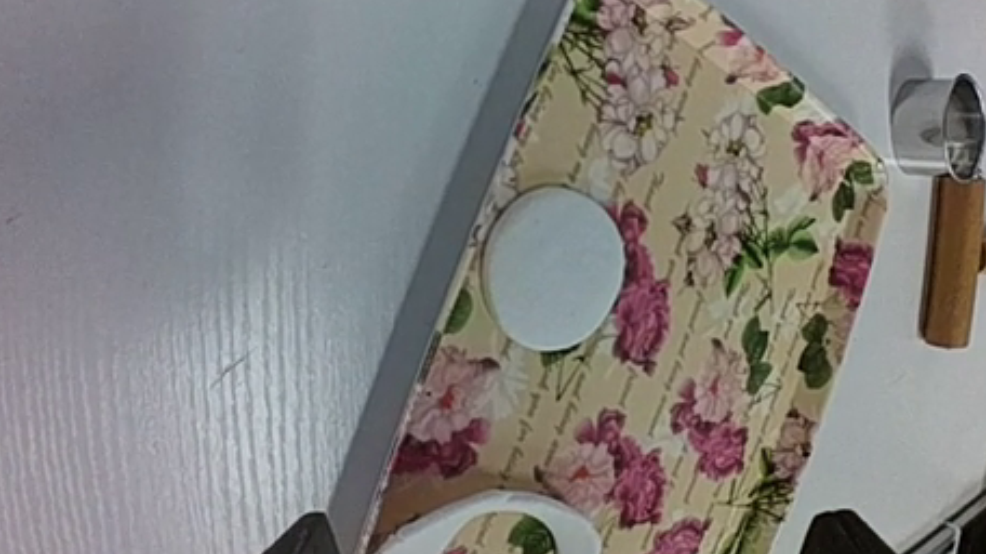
Which side of the wooden rolling pin do I put my fingers on to slide it farther from the gripper, right or left, in the camera view?
Answer:
left
Which side of the image centre has room free of the flowered tray near column 669, row 425, right or left?
Answer:
left
